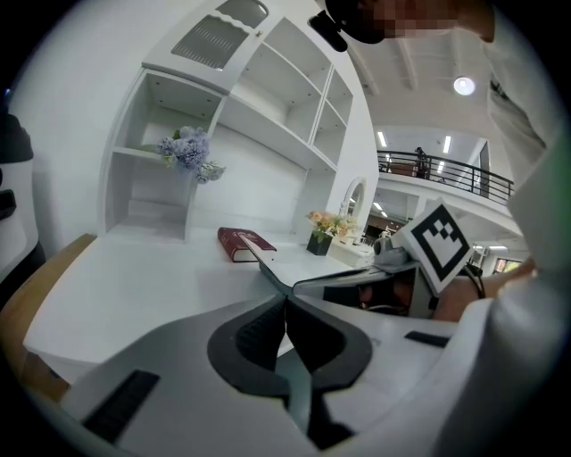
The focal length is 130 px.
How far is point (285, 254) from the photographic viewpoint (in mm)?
598

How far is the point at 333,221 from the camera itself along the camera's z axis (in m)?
0.558

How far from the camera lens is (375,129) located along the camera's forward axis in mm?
3789

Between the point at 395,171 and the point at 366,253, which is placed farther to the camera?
the point at 395,171

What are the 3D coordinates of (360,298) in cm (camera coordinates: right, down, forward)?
(7.1, 6.6, 10.8)

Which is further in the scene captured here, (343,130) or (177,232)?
(343,130)

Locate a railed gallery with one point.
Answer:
[445,169]

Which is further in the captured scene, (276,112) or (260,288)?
(276,112)

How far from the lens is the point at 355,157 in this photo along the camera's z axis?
1.370m

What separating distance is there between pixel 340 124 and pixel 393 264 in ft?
3.187

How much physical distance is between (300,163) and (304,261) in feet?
2.120

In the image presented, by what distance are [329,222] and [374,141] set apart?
210.3 cm

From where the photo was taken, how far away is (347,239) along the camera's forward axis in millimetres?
1373

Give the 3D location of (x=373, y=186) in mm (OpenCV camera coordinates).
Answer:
(1543, -749, 2040)

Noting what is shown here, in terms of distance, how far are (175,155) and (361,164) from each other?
1931 mm

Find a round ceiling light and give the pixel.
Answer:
(463, 87)

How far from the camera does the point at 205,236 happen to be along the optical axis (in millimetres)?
506

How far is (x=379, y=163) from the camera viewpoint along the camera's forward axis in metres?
3.766

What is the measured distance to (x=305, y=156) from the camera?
2.307 feet
